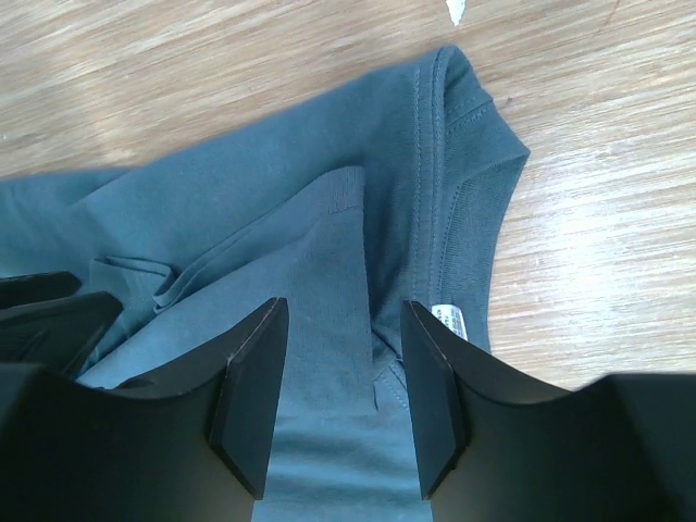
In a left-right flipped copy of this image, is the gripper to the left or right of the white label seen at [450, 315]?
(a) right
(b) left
(a) right
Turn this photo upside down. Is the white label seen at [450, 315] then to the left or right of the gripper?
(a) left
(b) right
(a) left
